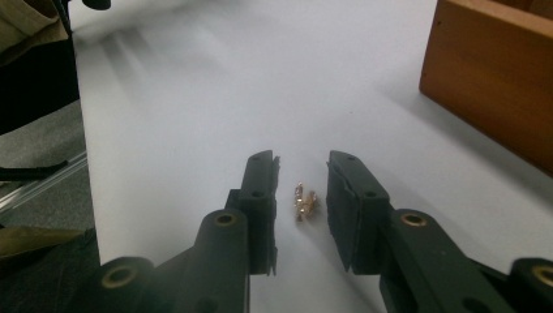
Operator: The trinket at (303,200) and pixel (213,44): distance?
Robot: 162 mm.
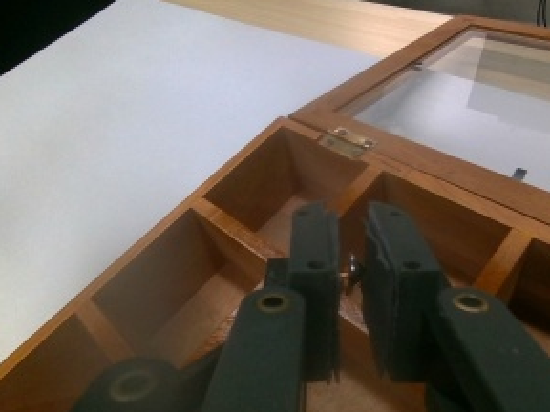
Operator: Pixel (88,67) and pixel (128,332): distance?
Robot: 327 mm.
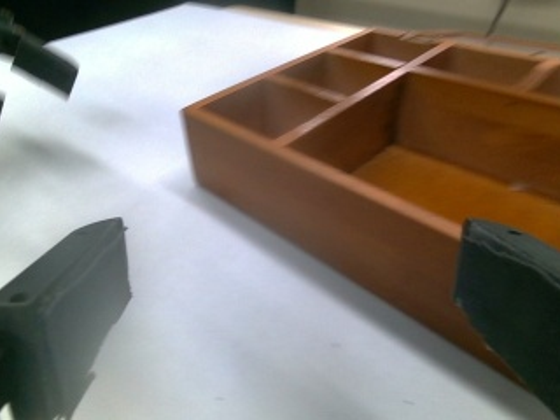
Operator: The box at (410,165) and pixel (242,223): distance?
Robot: 114 mm.
